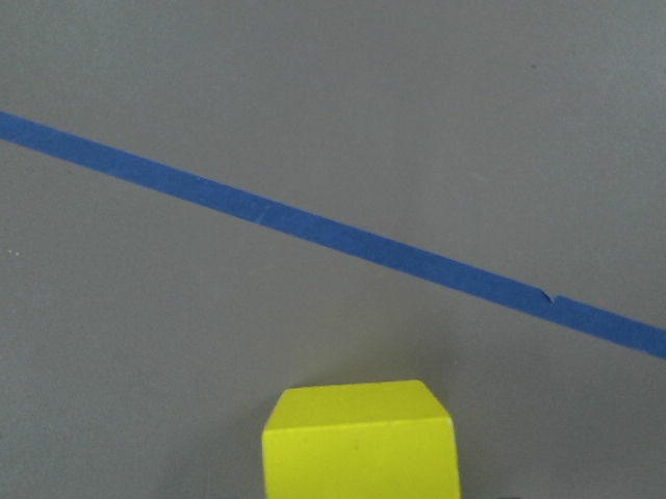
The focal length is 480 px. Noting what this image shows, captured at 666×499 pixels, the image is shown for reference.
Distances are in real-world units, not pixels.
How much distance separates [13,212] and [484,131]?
0.179 meters

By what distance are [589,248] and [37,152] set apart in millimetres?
208

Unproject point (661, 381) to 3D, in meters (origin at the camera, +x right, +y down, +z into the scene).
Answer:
(0.118, 0.047, 0.173)

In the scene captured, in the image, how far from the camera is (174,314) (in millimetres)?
178

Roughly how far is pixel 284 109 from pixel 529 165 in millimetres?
93

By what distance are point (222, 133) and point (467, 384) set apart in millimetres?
129

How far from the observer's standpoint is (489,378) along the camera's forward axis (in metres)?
0.174

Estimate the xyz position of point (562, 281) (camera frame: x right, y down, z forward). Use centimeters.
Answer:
(8.3, 1.1, 17.5)

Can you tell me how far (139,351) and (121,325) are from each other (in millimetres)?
12

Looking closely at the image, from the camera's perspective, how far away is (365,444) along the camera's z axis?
0.410 ft

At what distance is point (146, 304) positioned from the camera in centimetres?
17.9

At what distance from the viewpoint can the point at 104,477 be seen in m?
0.176

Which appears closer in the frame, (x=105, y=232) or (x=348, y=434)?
(x=348, y=434)

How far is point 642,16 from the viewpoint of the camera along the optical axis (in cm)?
17.9

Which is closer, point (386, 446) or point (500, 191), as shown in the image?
point (386, 446)

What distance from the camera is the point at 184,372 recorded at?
6.97 inches

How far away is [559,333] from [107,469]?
0.563 ft

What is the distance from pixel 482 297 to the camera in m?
0.176

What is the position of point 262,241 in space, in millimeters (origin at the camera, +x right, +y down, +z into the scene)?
(-26, -4, 179)

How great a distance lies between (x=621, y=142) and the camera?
177 mm
